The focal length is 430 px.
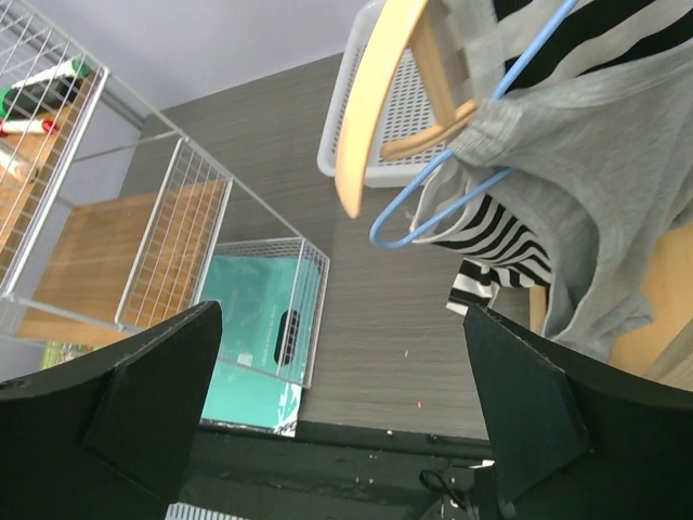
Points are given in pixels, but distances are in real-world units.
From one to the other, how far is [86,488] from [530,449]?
0.297 ft

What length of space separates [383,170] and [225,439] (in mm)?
453

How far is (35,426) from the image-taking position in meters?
0.061

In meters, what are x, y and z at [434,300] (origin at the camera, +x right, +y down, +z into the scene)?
(0.117, 0.056, 0.574)

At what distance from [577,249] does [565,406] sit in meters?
0.261

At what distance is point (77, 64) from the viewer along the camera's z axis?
328mm

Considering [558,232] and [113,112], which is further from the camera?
[113,112]

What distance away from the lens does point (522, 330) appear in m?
0.112

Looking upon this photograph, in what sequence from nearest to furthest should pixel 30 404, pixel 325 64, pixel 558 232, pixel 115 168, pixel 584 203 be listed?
pixel 30 404 → pixel 584 203 → pixel 558 232 → pixel 325 64 → pixel 115 168

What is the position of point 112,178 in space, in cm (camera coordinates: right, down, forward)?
(-57.6, -19.8, 102.7)

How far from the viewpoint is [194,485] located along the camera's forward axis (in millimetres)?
618

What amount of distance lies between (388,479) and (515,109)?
475 mm

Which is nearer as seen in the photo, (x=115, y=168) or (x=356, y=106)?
(x=356, y=106)

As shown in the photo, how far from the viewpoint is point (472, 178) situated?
0.715ft

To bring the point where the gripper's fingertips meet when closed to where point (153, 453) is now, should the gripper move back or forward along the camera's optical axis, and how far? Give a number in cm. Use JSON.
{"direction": "back", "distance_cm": 5.1}

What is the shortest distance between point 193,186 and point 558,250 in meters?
0.374

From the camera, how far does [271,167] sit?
818 mm

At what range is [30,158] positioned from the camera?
30.9 centimetres

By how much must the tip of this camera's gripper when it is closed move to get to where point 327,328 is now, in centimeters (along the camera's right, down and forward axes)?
(-2.8, 8.4, 47.9)

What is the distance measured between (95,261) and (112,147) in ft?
2.154

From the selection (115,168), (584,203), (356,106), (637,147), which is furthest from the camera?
(115,168)

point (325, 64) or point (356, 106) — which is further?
point (325, 64)

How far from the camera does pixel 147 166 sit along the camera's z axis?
1.009 meters

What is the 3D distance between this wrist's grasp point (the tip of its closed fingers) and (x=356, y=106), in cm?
7.7

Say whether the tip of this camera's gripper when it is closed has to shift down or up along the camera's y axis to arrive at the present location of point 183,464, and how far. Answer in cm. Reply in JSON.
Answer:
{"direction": "down", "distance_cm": 3.8}

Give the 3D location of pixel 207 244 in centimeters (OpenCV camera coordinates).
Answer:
(-14.7, -1.6, 44.2)

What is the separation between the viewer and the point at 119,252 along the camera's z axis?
0.494 metres
